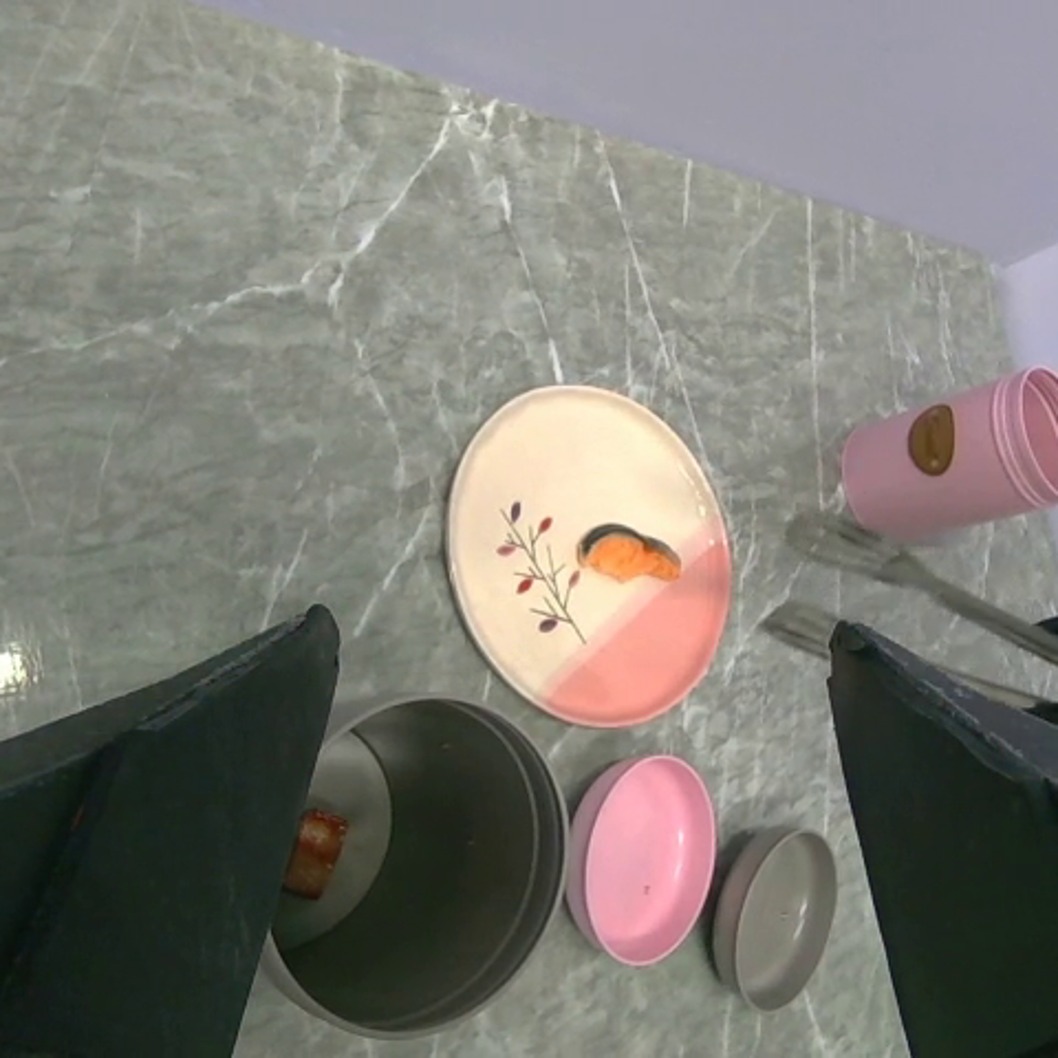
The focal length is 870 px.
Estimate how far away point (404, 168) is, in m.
0.506
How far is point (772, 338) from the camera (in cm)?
69.2
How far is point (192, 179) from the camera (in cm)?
42.6
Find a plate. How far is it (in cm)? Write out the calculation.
Position in the image: (569, 461)
Opposite edges: (589, 389), (589, 724)
Size in pixels = 724 - 389 = 335 px
Actual size ≈ 20.7 cm
Depth = focal length × actual size / size in pixels = 870 × 20.7 / 335 = 53.8 cm
